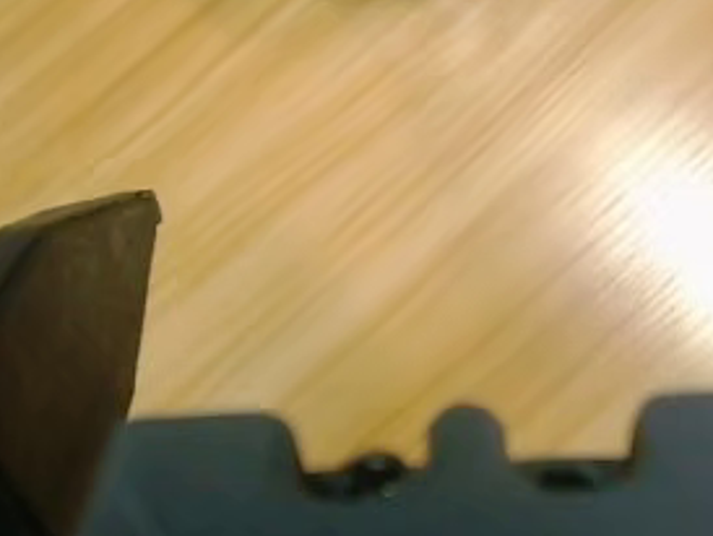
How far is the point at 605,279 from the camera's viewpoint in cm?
24.7

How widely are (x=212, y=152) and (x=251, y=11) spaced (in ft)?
0.158

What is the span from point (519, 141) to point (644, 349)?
80 mm

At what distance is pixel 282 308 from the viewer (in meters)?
0.251

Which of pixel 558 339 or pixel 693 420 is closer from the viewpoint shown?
pixel 693 420

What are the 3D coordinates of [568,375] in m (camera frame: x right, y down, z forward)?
(0.069, 0.035, 0.246)

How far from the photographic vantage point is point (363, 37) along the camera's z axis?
0.255m

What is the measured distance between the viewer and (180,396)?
9.85 inches

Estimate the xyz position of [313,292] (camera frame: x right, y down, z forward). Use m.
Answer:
(-0.013, 0.008, 0.251)

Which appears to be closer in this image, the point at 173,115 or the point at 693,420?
the point at 693,420

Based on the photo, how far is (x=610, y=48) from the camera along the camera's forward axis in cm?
25.2

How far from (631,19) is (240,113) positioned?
0.441 feet

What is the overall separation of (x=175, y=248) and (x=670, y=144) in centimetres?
16.6

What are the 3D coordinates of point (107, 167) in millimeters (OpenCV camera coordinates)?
(-78, -32, 255)

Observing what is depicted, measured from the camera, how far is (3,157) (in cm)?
25.6

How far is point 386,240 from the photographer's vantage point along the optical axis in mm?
251

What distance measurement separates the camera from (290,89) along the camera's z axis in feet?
0.835

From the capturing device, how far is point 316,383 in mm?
249

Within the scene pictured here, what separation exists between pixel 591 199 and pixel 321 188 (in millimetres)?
89

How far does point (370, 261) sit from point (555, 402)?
0.247 feet
